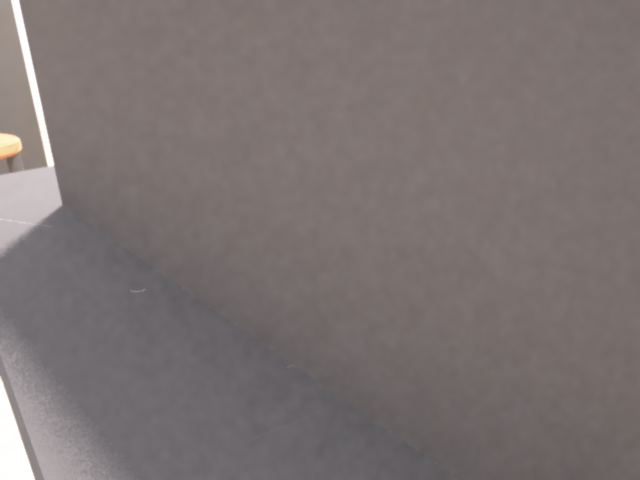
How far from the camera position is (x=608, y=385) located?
0.425ft

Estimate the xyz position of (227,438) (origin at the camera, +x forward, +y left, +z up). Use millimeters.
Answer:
(193, 31, -66)

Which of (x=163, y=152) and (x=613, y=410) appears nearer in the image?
(x=613, y=410)

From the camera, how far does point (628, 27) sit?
0.10 m

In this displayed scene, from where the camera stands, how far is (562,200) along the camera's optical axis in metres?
0.12

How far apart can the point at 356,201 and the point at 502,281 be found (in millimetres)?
51

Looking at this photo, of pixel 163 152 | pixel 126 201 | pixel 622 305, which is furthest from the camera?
pixel 126 201

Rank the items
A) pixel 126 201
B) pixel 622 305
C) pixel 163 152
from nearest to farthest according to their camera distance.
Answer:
1. pixel 622 305
2. pixel 163 152
3. pixel 126 201

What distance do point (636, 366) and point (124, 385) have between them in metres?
0.17

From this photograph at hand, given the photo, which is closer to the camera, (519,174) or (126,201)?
(519,174)

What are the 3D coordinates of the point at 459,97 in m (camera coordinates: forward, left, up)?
(0.136, -0.033, 0.034)

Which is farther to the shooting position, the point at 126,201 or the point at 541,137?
the point at 126,201

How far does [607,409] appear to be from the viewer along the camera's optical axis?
0.13 m

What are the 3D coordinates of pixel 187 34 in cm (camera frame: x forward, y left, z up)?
(21.5, 4.9, 7.6)

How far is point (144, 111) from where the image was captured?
0.26 m

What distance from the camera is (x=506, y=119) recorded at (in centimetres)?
12.9

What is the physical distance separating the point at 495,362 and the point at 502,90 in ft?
0.23

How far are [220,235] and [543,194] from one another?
146 millimetres

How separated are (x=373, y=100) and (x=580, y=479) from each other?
0.360 ft

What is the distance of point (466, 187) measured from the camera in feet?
0.47

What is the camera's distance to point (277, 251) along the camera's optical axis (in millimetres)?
213

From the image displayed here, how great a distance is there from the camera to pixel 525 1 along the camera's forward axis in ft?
0.39

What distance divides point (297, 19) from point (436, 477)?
0.471 feet
